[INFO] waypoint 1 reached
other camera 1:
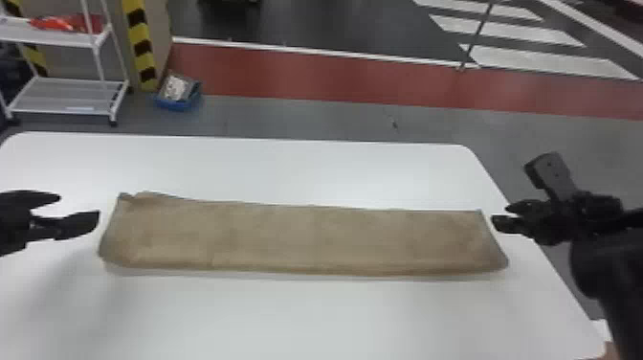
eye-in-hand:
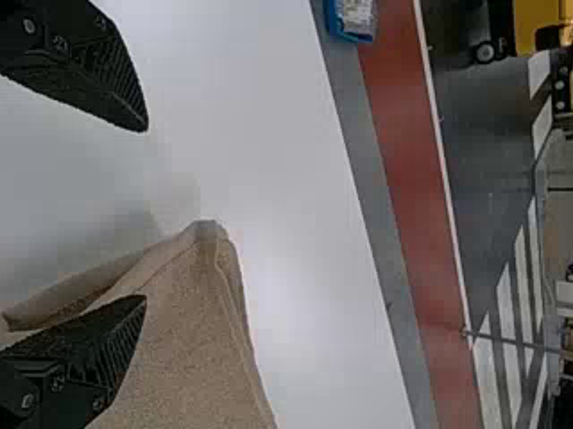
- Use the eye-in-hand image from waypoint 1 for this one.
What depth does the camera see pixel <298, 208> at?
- 1.3 feet or so.
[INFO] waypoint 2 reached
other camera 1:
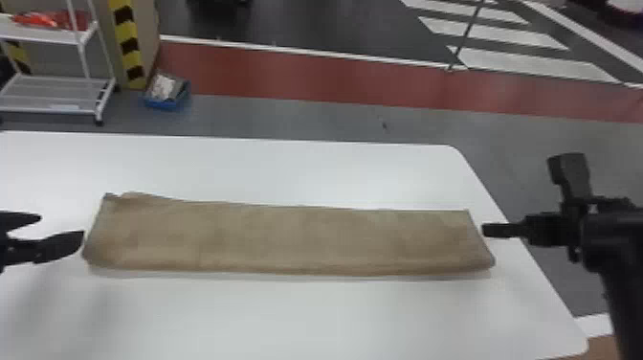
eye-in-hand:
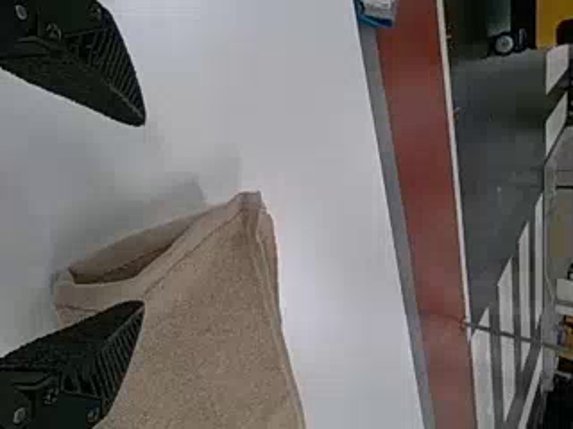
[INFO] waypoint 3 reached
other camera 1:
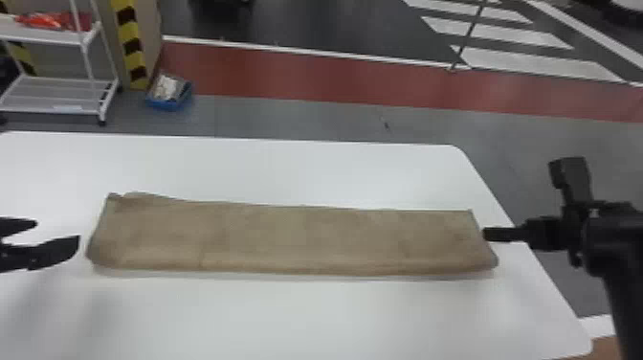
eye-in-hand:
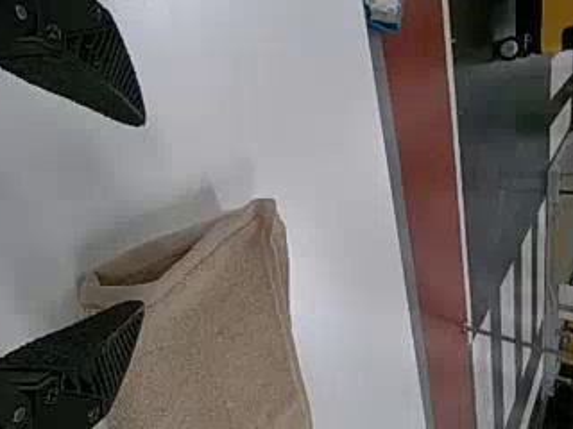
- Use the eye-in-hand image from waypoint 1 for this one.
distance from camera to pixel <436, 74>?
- Pixel <436, 74> sits about 9.2 feet away.
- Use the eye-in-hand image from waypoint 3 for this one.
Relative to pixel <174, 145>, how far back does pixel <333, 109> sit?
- Roughly 0.4 feet farther from the camera.
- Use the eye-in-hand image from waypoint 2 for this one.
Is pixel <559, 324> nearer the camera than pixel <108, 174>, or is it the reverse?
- Pixel <108, 174>, I think.
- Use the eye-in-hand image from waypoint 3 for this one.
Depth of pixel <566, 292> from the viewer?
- Somewhere near 21.7 feet.
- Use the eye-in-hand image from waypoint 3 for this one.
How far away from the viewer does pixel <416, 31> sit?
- Roughly 7.4 feet.
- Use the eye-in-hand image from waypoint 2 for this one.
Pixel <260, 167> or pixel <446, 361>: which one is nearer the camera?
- I'd say pixel <260, 167>.
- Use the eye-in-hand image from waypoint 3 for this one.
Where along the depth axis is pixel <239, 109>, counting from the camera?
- The depth is 1.0 feet.
